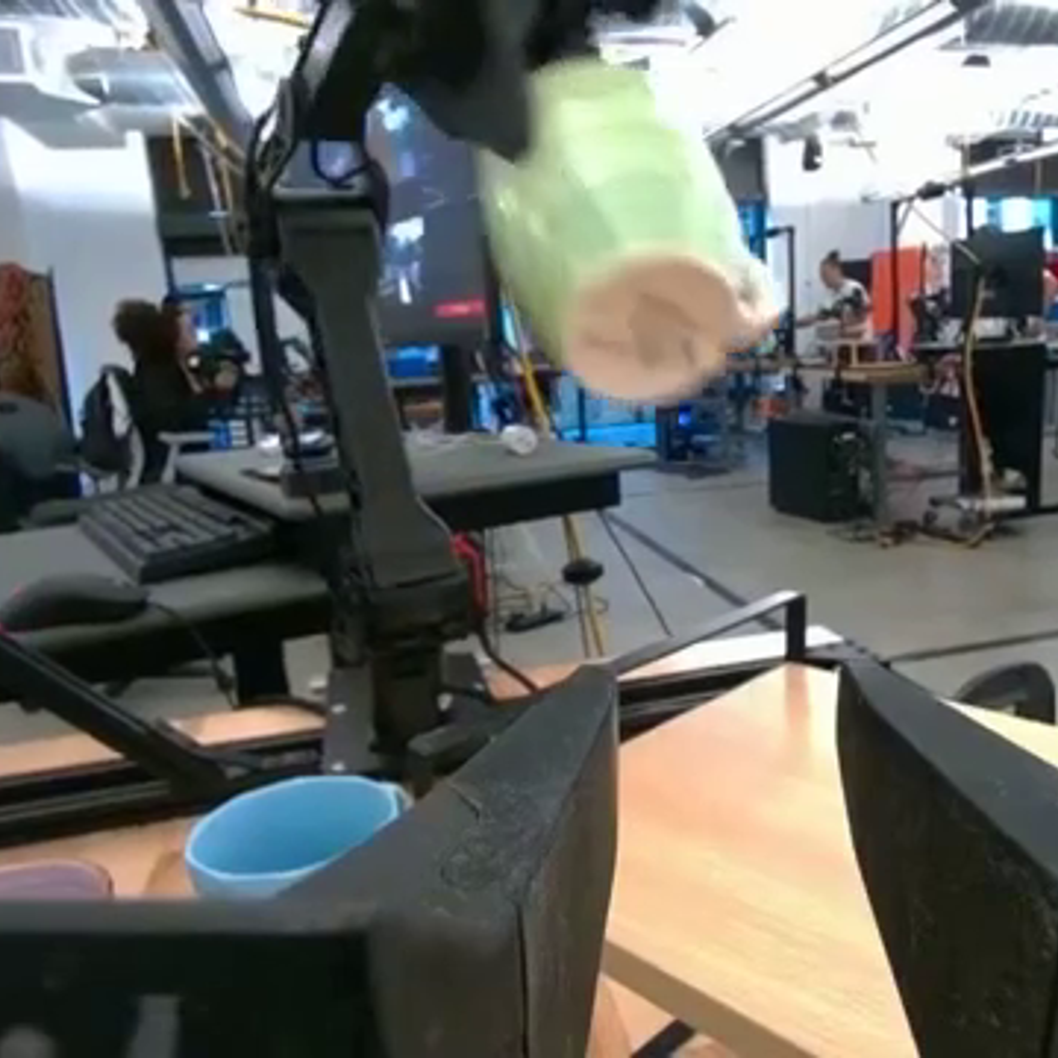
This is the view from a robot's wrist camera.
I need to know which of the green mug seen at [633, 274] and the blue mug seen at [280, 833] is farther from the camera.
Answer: blue mug
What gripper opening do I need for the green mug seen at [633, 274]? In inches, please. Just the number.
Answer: 3.2
